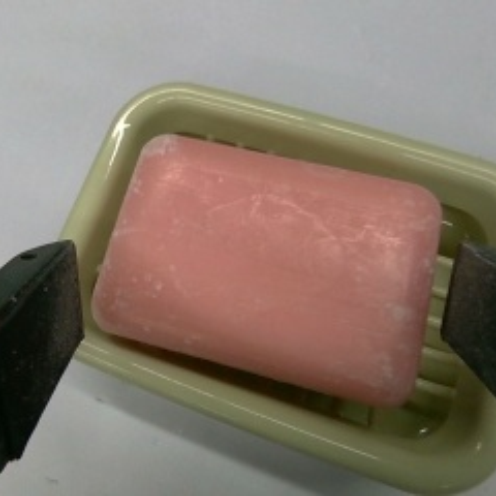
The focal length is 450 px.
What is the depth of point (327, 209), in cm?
10.5
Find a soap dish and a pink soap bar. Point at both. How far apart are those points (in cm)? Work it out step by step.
Soap dish: at (426, 447), depth ~ 10.4 cm
Pink soap bar: at (265, 277), depth ~ 10.3 cm
Difference in the image plane ~ 5.5 cm
Depth difference = 10.4 - 10.3 = 0.1 cm
Straight-line distance = sqrt(difference in the image plane**2 + depth difference**2) = sqrt(5.5**2 + 0.1**2) = 5.5 cm
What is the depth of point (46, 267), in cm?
8.3
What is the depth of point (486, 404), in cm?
10.4
